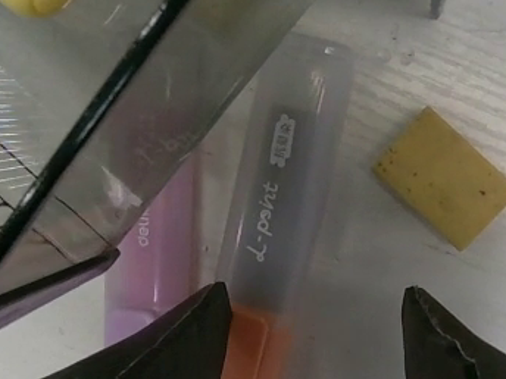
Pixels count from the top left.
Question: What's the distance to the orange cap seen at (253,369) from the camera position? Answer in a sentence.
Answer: In this image, the depth of the orange cap seen at (253,369) is roughly 15.4 centimeters.

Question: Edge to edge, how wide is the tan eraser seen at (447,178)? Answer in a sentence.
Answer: Width-wise, the tan eraser seen at (447,178) comes in at 2.2 centimeters.

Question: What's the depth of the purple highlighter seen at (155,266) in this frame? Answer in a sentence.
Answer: The distance between the camera and the purple highlighter seen at (155,266) comes out to 15.7 centimeters.

